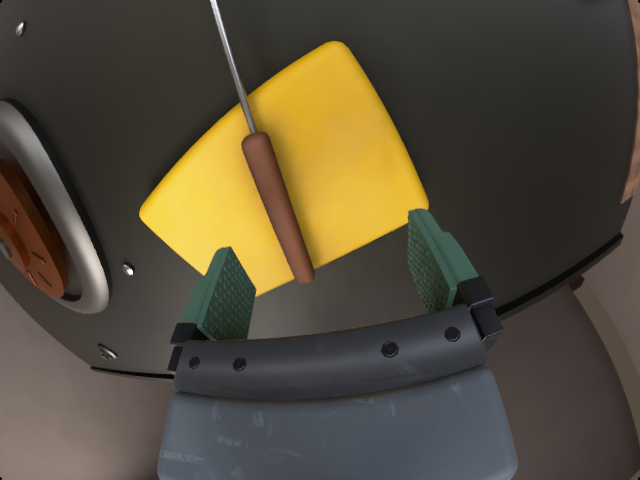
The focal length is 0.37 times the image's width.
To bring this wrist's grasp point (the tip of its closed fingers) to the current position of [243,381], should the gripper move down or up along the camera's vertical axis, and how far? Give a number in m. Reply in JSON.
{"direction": "down", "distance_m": 0.032}

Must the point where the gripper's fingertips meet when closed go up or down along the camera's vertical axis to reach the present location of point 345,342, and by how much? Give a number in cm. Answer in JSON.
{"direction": "down", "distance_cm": 2.0}

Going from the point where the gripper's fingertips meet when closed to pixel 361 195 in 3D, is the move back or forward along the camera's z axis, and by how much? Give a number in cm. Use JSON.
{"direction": "forward", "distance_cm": 3.8}

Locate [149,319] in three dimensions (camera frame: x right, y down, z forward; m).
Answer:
(-0.299, 0.140, 0.331)

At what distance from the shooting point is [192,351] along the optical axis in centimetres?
6.8

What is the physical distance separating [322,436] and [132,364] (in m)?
0.846

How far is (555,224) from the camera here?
222 mm

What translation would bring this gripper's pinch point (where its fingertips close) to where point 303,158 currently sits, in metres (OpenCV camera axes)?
(-0.012, -0.062, 0.020)

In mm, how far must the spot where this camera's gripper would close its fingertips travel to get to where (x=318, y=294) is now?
160

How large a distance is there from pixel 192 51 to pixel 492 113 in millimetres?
244

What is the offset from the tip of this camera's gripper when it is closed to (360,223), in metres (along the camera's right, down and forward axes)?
(0.030, -0.021, 0.053)

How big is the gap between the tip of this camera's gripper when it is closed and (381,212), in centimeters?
7.2

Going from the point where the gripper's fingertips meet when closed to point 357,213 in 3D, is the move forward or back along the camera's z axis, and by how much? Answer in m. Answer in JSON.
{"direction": "forward", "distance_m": 0.048}

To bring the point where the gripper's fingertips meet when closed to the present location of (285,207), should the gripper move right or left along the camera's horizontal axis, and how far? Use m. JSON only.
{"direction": "left", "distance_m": 0.025}

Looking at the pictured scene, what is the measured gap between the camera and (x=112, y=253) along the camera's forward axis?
0.235m

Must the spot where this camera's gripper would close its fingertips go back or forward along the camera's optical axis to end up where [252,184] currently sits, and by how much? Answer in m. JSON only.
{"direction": "forward", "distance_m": 0.030}

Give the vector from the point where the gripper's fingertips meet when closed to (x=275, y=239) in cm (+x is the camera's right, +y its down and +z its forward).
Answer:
(-3.8, -0.9, 6.1)

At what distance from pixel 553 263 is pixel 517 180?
24.0 cm

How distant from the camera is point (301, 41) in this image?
0.403ft

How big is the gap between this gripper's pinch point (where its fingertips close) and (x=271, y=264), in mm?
91
